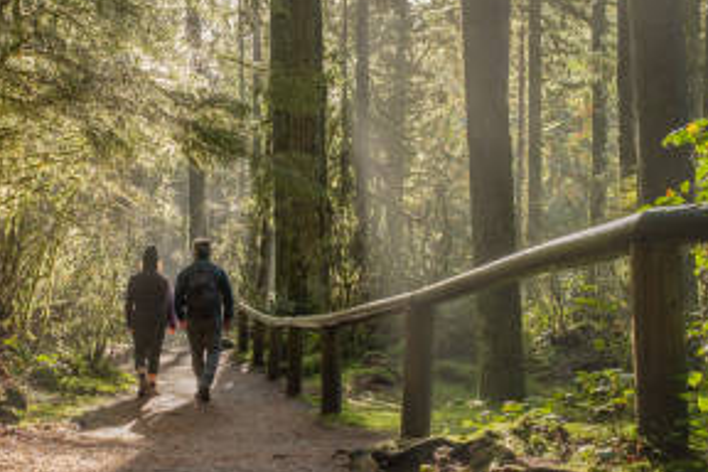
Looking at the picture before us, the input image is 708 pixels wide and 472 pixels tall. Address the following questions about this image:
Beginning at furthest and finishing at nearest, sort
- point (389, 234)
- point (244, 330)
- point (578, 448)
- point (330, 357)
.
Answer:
point (389, 234), point (244, 330), point (330, 357), point (578, 448)

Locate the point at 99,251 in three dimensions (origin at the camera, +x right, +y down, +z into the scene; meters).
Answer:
(-4.19, 0.26, 12.13)

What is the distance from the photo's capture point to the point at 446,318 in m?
15.4

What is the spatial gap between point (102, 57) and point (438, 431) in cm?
476

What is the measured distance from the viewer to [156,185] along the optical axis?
1663cm

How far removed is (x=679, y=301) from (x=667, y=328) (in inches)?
4.5

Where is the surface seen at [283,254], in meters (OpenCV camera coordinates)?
(-1.09, 0.28, 11.59)

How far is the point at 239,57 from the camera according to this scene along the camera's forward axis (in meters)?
10.5

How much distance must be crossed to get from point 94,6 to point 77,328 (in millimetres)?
6677

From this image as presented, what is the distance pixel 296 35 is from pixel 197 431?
20.7 ft

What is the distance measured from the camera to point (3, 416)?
6969 mm

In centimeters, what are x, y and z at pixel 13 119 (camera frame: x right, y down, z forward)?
(-345, -120, 736)

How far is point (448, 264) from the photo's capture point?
16131mm

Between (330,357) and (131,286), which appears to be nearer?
(330,357)

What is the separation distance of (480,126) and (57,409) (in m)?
6.02

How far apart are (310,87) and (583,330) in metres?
6.44

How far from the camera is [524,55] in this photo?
31.5 meters

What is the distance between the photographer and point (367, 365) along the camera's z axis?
12590 mm

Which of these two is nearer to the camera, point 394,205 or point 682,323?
point 682,323

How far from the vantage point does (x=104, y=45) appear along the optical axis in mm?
7216

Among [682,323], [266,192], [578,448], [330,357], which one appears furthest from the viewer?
[266,192]

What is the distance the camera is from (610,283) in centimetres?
1303

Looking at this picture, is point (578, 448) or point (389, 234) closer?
point (578, 448)
